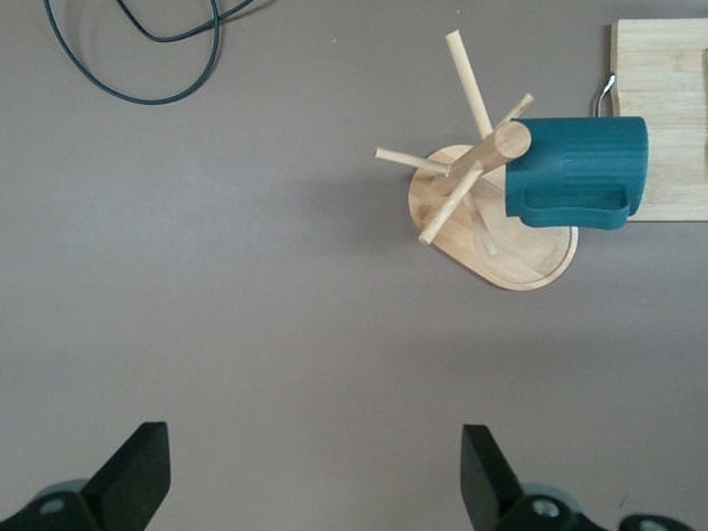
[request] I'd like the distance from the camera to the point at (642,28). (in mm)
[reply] 590 mm
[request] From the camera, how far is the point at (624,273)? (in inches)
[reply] 24.4 in
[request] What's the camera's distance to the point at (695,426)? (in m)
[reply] 0.629 m
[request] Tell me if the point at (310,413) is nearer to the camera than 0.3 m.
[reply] no
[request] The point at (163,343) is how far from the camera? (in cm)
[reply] 62.8 cm
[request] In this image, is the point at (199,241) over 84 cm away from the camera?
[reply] no
